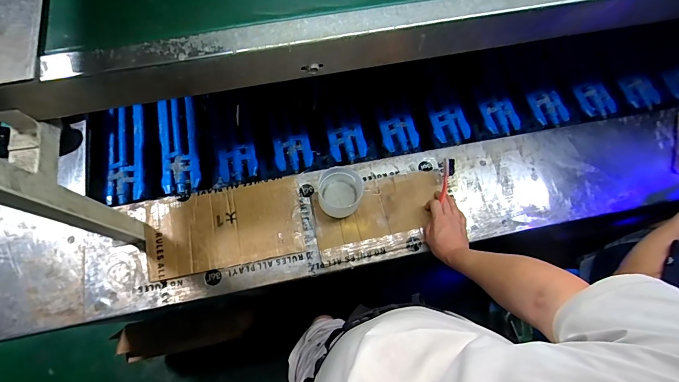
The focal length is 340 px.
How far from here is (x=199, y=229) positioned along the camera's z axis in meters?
0.73

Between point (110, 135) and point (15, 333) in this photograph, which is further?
point (110, 135)

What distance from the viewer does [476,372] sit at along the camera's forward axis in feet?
0.82

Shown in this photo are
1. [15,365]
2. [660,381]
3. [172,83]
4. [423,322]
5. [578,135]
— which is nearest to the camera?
[660,381]

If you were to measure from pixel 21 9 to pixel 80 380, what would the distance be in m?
1.31

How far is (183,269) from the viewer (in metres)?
0.70

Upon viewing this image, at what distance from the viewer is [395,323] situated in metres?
0.39

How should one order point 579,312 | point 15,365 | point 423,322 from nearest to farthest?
1. point 579,312
2. point 423,322
3. point 15,365

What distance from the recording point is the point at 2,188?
0.41 m

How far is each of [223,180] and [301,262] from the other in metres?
0.28

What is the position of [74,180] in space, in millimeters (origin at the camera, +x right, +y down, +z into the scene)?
(-600, -24, 761)

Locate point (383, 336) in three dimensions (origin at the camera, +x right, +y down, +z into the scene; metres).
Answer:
(0.046, 0.151, 0.349)

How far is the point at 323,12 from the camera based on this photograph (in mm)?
465

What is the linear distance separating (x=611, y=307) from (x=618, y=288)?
0.130 feet

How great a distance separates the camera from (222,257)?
0.72 meters

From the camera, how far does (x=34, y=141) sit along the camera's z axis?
475 mm

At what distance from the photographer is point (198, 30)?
1.467ft

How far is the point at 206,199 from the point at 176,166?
0.467 feet

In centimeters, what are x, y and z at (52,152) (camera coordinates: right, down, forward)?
(-42.7, -5.7, 50.0)

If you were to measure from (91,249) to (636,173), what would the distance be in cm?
128.6

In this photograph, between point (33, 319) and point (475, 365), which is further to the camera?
point (33, 319)

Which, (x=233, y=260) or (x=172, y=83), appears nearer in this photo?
(x=172, y=83)

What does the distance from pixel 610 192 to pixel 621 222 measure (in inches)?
5.54
